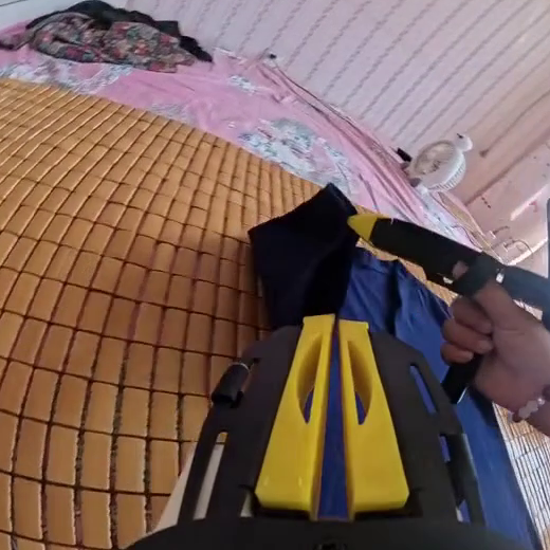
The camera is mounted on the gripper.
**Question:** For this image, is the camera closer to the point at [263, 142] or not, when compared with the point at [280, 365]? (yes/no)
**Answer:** No.

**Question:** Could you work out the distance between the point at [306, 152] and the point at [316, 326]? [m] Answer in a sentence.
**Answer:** As the crow flies, the point at [306, 152] to the point at [316, 326] is 0.658 m.

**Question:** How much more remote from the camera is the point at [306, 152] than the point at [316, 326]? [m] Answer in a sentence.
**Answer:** Along the optical axis, the point at [306, 152] is offset behind the point at [316, 326] by 0.576 m.

